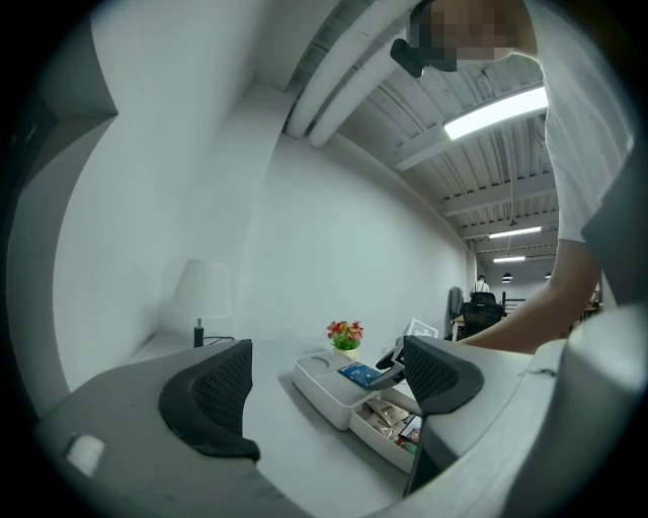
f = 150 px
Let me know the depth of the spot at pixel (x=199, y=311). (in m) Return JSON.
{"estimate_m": 0.353}

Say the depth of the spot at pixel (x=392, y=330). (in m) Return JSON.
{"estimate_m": 1.659}

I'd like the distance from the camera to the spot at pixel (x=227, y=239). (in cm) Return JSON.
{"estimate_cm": 70.5}

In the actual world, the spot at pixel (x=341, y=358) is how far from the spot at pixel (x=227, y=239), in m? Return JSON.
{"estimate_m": 0.762}

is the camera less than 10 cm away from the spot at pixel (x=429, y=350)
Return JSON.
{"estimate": true}

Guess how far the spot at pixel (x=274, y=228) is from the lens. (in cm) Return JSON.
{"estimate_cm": 106.6}

